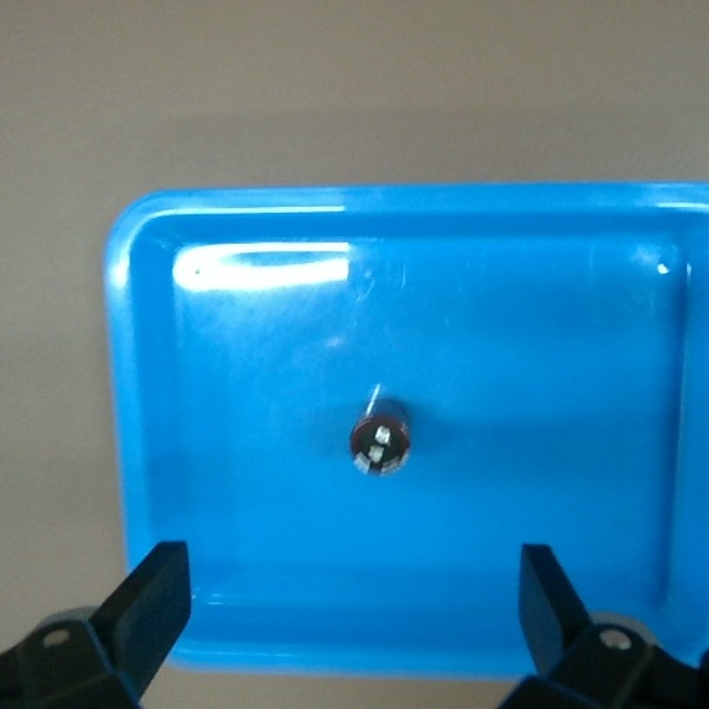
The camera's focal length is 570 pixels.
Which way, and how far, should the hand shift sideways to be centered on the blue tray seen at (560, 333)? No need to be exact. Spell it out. Ten centimetres right
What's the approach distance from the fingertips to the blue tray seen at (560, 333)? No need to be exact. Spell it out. Sixteen centimetres
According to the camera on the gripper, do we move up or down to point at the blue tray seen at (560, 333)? Up
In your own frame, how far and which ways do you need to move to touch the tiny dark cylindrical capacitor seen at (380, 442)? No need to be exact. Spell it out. One centimetre right / one centimetre up / twelve centimetres forward
